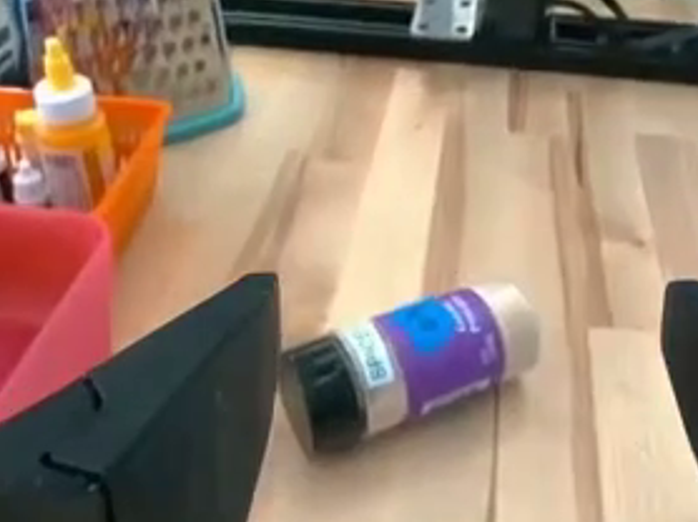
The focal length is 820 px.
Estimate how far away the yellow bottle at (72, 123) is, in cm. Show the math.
Physical size ≈ 3.3 cm
Opposite edges: (36, 132), (101, 116)
Size in pixels = √((101 − 36)² + (132 − 116)²) = 67 px
Distance = focal length × physical size ÷ size in pixels = 820 × 3.3 ÷ 67 = 40.4 cm
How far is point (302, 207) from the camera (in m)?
0.491
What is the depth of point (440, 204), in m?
0.498
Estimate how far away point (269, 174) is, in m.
0.518
